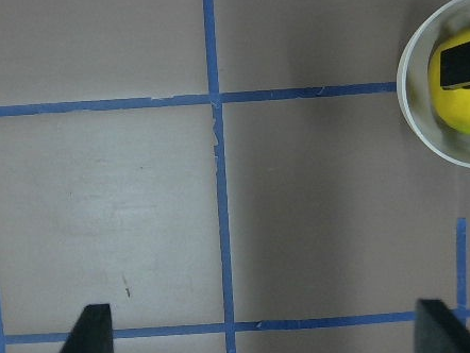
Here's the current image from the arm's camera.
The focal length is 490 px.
Relative to the gripper, the lemon is on the right.
To point straight at the lemon, the robot's hand shifts in its camera picture up.
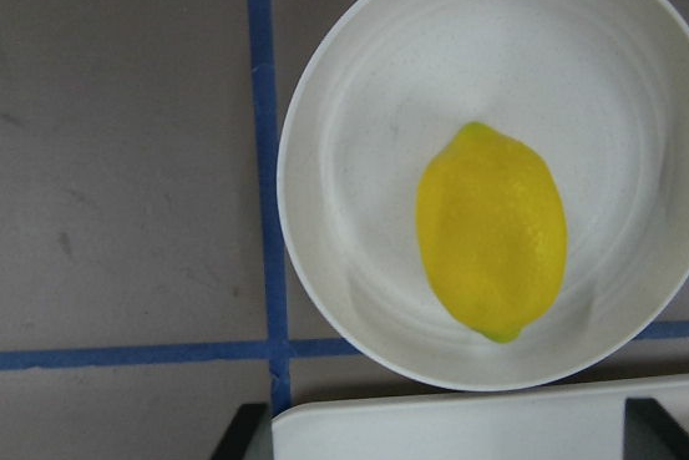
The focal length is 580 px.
Relative to the gripper, the bowl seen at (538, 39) is on the right.
To point straight at the bowl, the robot's hand shifts in its camera picture up.
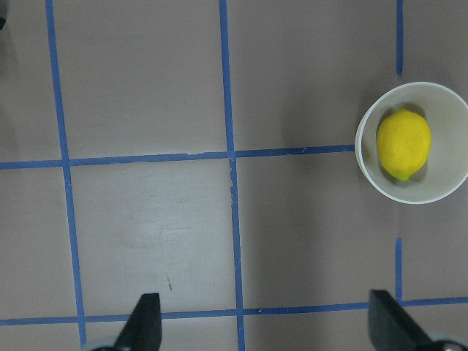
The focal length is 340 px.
Relative to the gripper, the lemon is on the right.
To point straight at the bowl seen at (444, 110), the robot's hand shifts in its camera picture up.
